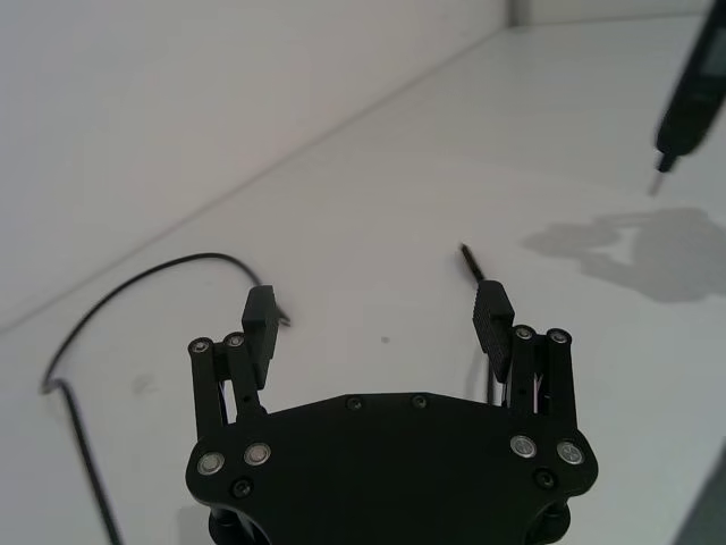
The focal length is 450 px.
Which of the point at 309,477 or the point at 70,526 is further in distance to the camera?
the point at 70,526

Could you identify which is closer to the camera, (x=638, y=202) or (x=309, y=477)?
(x=309, y=477)

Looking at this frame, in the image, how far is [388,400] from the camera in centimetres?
11.5

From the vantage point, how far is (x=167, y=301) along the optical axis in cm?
43.7

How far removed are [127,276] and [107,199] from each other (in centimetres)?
8.6

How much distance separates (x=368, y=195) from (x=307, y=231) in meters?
0.076

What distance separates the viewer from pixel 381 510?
0.295ft

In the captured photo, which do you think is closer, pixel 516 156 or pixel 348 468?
pixel 348 468

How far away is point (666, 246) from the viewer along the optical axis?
30.3cm

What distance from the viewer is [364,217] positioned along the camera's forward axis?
44.3cm

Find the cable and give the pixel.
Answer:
(170, 262)

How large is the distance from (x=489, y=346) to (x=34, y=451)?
0.369 metres

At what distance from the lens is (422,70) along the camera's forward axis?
743 mm

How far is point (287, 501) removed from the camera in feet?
0.303

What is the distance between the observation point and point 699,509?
0.187 m

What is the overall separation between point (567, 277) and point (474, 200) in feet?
0.432

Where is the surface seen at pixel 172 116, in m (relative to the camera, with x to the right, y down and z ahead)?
(-0.206, -0.171, 0.483)

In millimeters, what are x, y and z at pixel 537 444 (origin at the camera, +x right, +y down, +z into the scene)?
(40, 39, 102)
